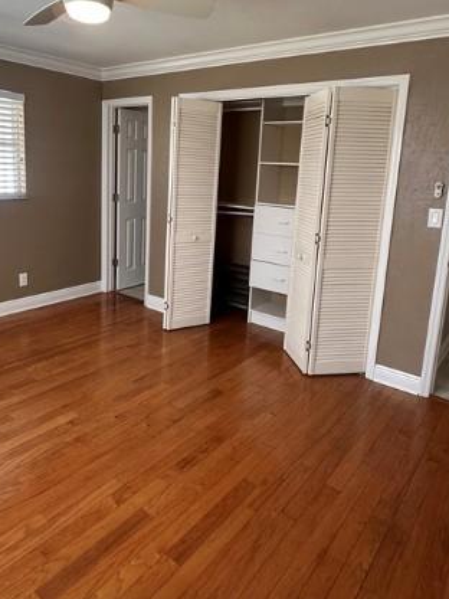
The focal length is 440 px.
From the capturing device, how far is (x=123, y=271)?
523 cm

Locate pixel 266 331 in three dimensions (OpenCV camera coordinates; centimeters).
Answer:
(38, 26, 430)

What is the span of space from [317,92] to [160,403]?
98.8 inches

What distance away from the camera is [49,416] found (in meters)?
2.67

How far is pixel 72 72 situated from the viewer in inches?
160

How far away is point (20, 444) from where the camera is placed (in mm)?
2412

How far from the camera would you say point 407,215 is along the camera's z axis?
313 cm

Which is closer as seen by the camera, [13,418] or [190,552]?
[190,552]

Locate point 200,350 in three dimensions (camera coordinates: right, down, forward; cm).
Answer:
(-23, 39, 378)

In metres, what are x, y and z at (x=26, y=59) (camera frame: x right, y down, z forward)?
(-1.85, -2.25, 3.64)

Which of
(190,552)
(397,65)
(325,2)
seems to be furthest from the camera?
(397,65)

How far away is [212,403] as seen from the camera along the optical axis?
9.82 feet

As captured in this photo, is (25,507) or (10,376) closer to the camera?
(25,507)

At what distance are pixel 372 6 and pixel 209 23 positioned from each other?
3.44 feet

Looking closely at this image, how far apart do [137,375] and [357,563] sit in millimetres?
1820

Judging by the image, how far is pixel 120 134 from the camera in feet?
15.2

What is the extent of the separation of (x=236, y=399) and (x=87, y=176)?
2.95 m

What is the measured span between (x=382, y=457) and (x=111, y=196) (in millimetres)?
3659

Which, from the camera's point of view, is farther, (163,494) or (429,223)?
(429,223)

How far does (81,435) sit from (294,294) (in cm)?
196

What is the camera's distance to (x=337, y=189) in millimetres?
3116

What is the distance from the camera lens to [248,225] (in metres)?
4.77

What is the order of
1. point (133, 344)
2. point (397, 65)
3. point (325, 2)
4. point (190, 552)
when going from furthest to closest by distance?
point (133, 344)
point (397, 65)
point (325, 2)
point (190, 552)
